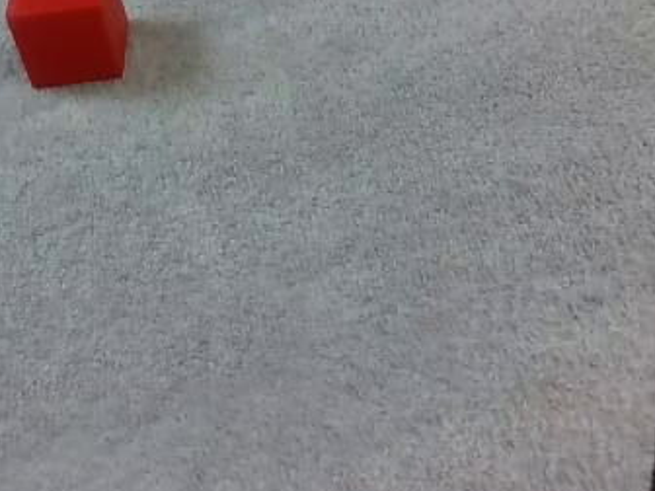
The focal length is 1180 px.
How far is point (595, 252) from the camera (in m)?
0.38
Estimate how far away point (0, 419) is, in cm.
37.1
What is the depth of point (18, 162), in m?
0.45
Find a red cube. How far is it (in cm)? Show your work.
Position in the image: (67, 14)
Opposite edges: (8, 28), (125, 11)
Size in pixels = √((125 - 8)² + (28 - 11)²) = 118 px
Actual size ≈ 5.0 cm
Distance = focal length · actual size / size in pixels = 1180 · 5.0 / 118 = 50.0 cm
